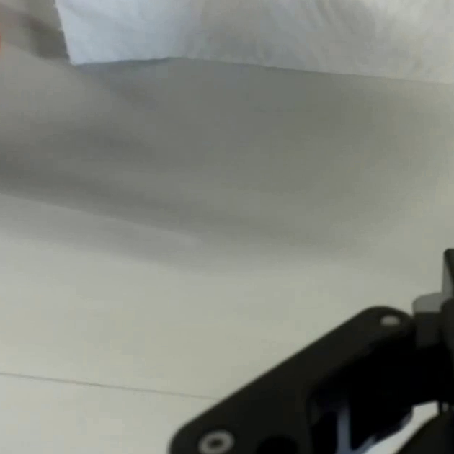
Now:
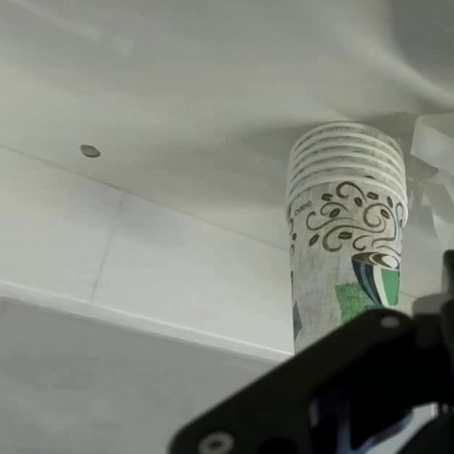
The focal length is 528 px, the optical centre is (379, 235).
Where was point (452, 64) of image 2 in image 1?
out of view
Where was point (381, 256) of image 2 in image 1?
out of view
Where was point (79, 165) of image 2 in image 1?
hidden
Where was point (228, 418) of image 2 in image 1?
on the gripper
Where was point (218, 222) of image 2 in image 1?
hidden
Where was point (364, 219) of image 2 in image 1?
out of view
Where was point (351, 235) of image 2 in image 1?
out of view
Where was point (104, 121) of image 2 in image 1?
hidden
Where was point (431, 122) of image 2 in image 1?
out of view
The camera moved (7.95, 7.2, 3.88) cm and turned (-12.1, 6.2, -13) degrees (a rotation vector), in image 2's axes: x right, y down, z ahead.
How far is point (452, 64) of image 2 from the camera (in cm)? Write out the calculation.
In image 1: out of view, so can't triangulate
Estimated depth ≈ 34.1 cm
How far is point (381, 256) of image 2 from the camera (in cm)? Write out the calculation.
In image 1: out of view, so can't triangulate
Estimated depth ≈ 33.4 cm
